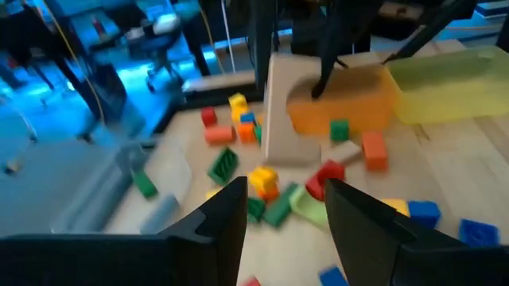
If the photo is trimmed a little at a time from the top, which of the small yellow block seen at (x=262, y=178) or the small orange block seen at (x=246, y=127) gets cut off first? the small orange block
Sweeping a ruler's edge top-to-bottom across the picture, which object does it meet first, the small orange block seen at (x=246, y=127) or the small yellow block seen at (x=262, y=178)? the small orange block
